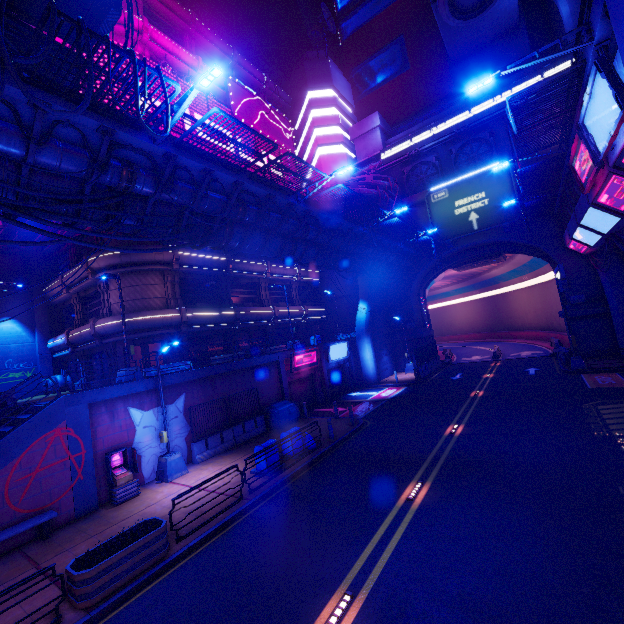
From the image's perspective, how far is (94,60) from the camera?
21.4m

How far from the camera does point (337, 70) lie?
140 feet

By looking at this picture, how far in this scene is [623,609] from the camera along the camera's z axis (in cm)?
557

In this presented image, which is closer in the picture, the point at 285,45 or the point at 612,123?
the point at 612,123

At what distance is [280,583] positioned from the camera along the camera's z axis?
7424mm

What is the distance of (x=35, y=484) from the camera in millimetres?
11349

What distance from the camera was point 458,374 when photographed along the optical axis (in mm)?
29664

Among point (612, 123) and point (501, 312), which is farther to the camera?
point (501, 312)

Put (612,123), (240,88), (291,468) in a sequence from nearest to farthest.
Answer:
1. (612,123)
2. (291,468)
3. (240,88)

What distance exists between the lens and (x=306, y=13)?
160 feet

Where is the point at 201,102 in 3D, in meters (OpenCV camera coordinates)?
(-9.53, -18.07, 27.45)

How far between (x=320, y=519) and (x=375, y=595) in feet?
10.8

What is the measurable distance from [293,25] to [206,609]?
2570 inches

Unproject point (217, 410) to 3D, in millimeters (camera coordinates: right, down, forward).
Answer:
(-5262, 5481, 17781)

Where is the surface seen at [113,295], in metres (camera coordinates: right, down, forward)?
(-14.15, -1.18, 22.68)

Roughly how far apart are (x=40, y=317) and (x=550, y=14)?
6322 cm

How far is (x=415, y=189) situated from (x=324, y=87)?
59.7 feet

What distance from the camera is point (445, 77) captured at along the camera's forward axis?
135ft

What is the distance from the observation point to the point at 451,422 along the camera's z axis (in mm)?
16682

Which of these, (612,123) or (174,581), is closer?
(174,581)

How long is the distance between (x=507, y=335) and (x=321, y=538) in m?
54.2

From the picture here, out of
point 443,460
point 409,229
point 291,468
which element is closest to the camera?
point 443,460

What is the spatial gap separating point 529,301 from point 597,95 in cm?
4370
